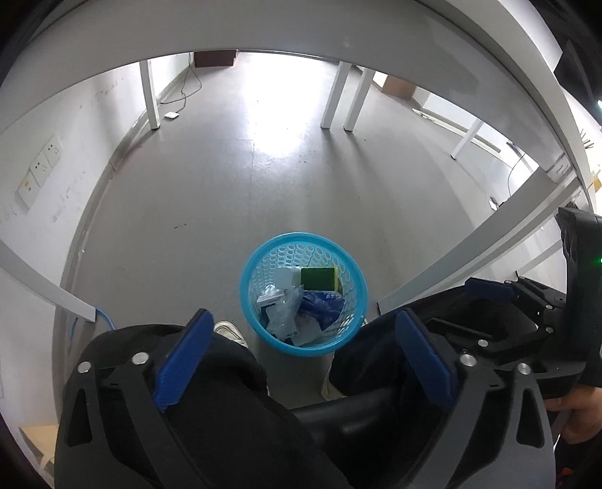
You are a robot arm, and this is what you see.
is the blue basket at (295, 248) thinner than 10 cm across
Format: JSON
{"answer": false}

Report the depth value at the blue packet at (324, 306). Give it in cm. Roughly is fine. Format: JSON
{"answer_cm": 52}

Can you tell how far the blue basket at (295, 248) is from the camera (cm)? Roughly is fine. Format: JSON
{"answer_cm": 54}

